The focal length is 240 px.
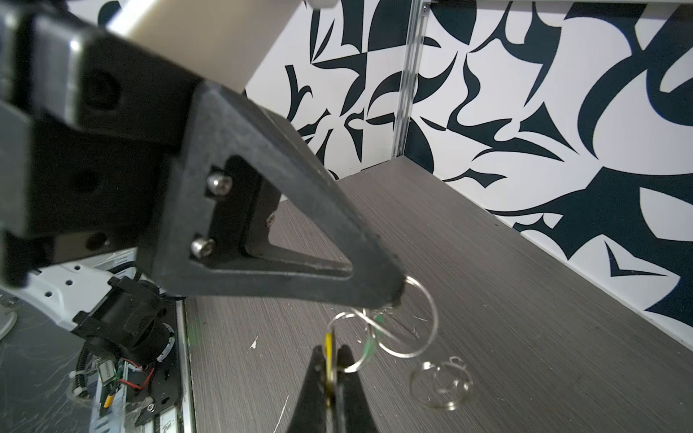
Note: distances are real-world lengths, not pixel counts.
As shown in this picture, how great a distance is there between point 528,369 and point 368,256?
46.3 cm

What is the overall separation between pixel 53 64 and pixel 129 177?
0.03m

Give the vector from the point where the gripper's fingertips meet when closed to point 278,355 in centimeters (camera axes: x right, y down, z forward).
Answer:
(-8.4, 15.9, 30.2)

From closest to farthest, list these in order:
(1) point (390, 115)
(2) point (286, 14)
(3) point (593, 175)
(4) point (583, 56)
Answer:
(2) point (286, 14) → (4) point (583, 56) → (3) point (593, 175) → (1) point (390, 115)

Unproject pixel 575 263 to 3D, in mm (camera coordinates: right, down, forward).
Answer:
(520, 87, 510)

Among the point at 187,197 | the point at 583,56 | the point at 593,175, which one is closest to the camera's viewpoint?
the point at 187,197

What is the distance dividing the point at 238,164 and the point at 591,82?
2.025 feet

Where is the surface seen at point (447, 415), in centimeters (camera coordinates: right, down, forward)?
(16.2, 25.4, 33.4)

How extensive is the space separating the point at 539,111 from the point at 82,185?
0.68 meters

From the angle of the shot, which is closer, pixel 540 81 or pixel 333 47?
pixel 540 81

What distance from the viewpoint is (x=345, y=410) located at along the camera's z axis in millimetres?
61

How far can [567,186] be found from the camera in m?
0.49

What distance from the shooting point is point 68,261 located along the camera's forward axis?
0.07 meters

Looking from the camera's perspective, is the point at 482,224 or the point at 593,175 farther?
the point at 482,224

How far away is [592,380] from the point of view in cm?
35.7

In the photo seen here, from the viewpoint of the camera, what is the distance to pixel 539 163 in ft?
1.69

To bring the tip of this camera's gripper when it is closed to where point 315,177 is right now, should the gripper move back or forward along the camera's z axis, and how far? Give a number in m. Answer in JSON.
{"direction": "back", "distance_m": 0.021}

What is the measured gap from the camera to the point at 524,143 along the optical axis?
20.86 inches

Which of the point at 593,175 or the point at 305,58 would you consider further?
the point at 305,58

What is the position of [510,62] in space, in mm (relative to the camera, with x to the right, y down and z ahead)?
(376, -306, 504)

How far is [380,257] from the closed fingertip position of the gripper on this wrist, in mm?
48

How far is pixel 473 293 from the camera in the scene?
18.13 inches

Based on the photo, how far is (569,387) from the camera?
0.35 metres

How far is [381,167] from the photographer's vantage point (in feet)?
2.56

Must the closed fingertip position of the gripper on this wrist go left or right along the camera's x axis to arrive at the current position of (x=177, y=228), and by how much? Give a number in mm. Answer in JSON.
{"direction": "left", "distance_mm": 47}

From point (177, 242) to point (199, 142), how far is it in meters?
0.03

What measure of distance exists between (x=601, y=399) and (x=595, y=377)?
0.03 metres
